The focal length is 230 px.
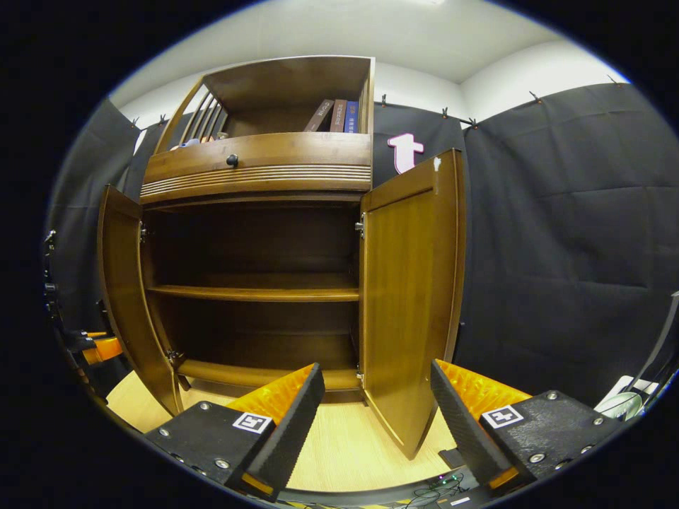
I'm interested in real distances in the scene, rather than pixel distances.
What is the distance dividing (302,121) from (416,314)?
0.96m

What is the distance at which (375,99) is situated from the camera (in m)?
1.06

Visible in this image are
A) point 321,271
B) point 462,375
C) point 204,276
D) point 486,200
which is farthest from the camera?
point 486,200

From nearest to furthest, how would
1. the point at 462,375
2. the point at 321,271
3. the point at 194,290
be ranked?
1. the point at 462,375
2. the point at 194,290
3. the point at 321,271

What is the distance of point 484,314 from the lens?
95.4cm

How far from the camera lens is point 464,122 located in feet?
3.65

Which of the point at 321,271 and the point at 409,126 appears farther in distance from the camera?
the point at 409,126

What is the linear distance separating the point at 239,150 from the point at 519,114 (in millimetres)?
1317

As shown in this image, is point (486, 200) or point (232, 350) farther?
point (486, 200)

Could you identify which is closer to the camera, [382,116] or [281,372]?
[281,372]

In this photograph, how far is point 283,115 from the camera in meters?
0.80

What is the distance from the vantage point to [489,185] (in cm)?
97.0

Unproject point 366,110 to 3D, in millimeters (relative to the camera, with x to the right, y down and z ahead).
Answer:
(54, -426, 478)

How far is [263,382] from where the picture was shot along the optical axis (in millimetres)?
510

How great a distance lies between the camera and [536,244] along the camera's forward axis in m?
0.70

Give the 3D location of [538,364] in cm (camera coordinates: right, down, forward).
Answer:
(82.2, 53.9, 56.8)

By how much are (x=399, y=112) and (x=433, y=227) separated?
50.64 inches

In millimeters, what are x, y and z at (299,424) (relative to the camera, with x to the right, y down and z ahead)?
(-25, 96, 82)

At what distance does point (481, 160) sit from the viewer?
3.343 feet

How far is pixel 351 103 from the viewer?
0.66 metres

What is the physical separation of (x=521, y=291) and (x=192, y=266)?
135.9 centimetres

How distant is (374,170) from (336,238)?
1.438 ft

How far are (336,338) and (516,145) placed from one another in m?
1.36
